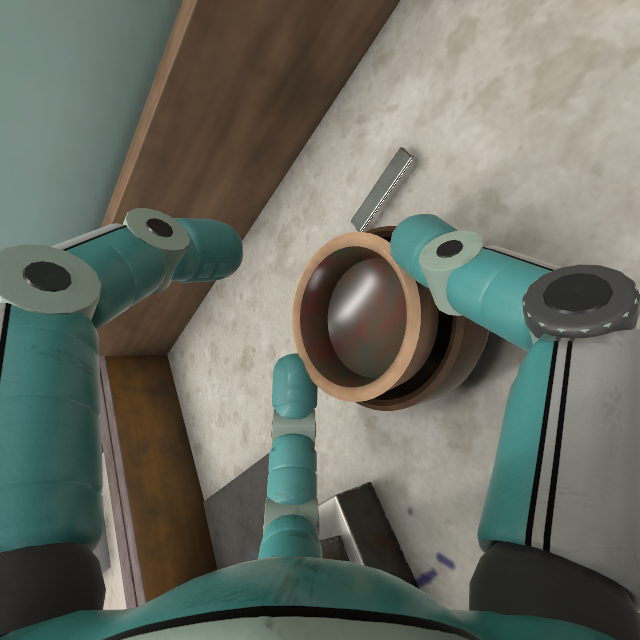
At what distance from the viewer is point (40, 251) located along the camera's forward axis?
0.239 ft

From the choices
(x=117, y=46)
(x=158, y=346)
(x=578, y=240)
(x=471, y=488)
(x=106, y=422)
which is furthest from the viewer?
(x=158, y=346)

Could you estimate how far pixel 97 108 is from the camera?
22.6 centimetres

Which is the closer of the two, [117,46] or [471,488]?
[471,488]

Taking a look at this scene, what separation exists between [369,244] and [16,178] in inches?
9.34

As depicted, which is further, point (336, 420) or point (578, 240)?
point (336, 420)

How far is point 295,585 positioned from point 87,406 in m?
0.048

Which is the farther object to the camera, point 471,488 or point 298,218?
point 298,218

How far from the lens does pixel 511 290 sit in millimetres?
80

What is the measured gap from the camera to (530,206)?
151 millimetres

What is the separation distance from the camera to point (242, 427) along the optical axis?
11.29 inches

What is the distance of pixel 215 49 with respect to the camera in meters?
0.184

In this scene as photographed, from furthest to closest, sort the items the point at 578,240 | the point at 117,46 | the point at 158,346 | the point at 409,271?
the point at 158,346 → the point at 117,46 → the point at 578,240 → the point at 409,271

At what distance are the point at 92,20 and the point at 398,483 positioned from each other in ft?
0.893

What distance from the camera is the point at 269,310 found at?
269 mm

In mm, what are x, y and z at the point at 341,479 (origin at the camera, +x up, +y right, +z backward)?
(-88, 12, -215)

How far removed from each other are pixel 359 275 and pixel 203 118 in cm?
13.0

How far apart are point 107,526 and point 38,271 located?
54.9 centimetres

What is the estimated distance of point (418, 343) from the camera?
0.394 feet

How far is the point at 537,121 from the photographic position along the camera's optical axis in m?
0.151

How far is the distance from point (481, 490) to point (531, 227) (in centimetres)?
10.7

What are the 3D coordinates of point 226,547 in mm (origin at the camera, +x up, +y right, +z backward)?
(-162, -67, -279)

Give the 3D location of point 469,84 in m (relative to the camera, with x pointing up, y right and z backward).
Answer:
(0.103, 0.065, -0.171)
